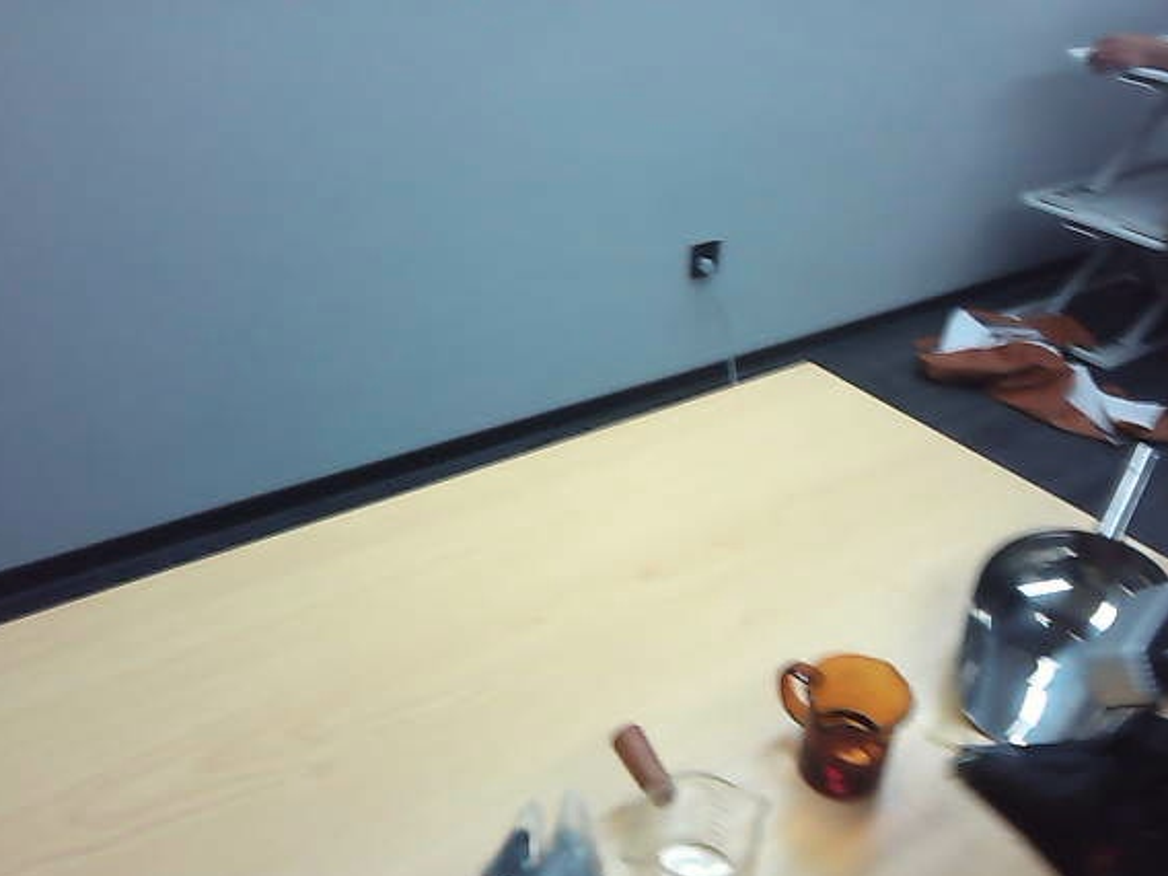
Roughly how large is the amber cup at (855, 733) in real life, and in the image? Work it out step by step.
Physical size ≈ 7.7 cm
Endpoints: (834, 654), (872, 791)
Apparent size = √((872 − 834)² + (791 − 654)²) = 142 px
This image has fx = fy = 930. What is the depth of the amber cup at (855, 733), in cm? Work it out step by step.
Distance from the camera = focal length × physical size / apparent size = 930 × 7.7 / 142 = 50.4 cm
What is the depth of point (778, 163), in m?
2.34
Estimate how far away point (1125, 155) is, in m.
2.92
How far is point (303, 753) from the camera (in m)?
0.54
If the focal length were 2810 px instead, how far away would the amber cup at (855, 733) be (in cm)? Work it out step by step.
Distance from the camera = focal length × physical size / apparent size = 2810 × 7.7 / 142 = 152.4 cm
